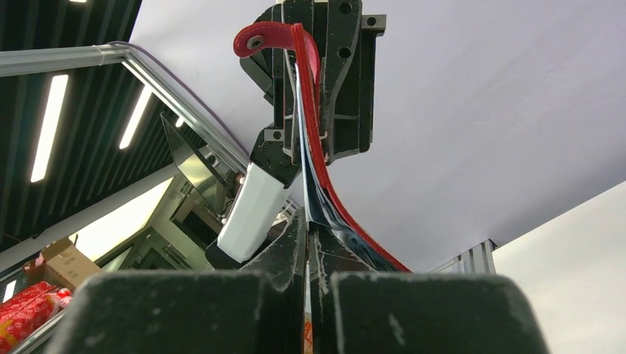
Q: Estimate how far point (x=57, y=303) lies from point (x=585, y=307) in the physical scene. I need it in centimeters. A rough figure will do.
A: Approx. 354 cm.
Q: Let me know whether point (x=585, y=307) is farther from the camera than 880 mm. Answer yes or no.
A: No.
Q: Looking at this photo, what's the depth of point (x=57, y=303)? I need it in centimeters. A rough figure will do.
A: Approx. 271 cm.
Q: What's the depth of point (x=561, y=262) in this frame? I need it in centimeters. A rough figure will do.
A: Approx. 48 cm.
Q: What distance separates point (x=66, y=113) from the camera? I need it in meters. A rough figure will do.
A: Approx. 2.48 m.
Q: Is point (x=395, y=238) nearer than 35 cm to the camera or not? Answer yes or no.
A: No.
